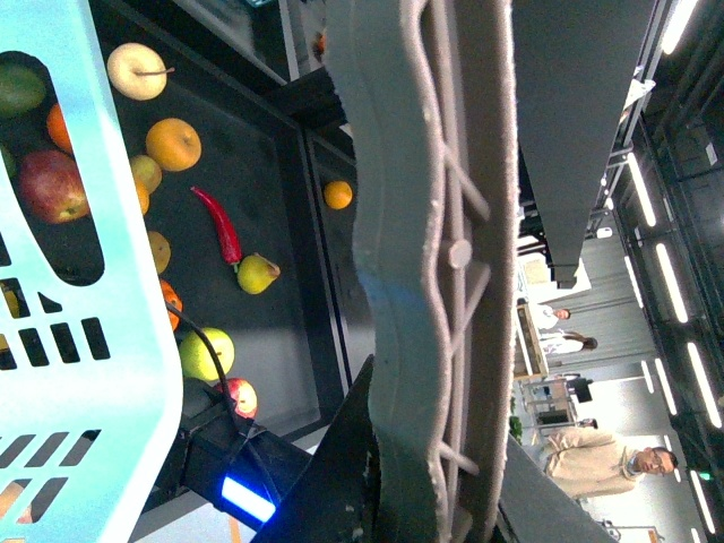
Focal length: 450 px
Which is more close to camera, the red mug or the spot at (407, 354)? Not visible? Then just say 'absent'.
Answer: absent
How far is the spot at (381, 319) from me, looking through this camera, in mm?
Answer: Estimated at 67 millimetres.
At which pixel can you see a red chili, and how far away, in mm? Not visible? Then just say 'absent'.
Answer: (217, 224), 777 millimetres
which is deeper the spot at (82, 464) or the spot at (320, 333)
Answer: The spot at (320, 333) is the farther one.
